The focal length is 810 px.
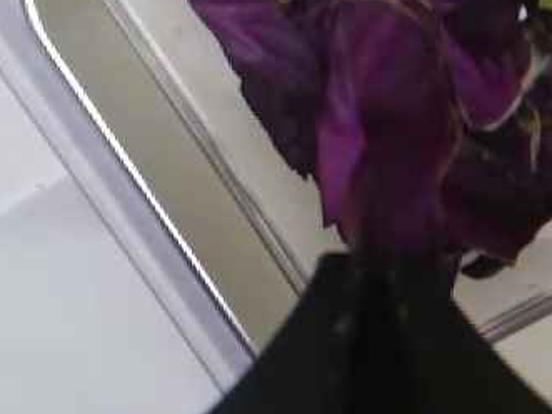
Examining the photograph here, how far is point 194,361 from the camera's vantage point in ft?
0.814

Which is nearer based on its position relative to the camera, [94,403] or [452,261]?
[452,261]

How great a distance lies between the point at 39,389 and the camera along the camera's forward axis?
260mm

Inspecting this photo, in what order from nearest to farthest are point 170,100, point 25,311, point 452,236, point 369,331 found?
1. point 369,331
2. point 452,236
3. point 170,100
4. point 25,311

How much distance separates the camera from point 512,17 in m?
0.180

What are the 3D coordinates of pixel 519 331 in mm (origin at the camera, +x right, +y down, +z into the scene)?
(68, 35, 226)

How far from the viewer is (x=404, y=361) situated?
90 mm

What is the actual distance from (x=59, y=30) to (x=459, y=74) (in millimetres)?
99

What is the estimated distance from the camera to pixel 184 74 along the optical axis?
0.221 m

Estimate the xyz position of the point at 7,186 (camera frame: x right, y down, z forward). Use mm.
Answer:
(-75, -7, 243)

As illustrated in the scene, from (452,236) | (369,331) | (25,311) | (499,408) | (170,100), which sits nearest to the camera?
(499,408)

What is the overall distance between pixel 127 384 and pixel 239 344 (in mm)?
42

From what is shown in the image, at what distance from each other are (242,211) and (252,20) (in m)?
0.059

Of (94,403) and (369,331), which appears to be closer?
(369,331)

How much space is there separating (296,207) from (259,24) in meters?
0.057

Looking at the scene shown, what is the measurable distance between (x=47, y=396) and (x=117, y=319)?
0.111ft

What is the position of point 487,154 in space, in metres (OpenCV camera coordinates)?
(0.052, -0.013, 0.196)

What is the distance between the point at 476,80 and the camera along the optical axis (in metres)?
0.189

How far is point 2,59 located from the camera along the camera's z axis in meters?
0.231

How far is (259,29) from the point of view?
192mm

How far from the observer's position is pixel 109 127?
0.683ft

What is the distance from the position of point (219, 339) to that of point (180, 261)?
2.5 centimetres

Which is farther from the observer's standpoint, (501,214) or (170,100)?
(170,100)
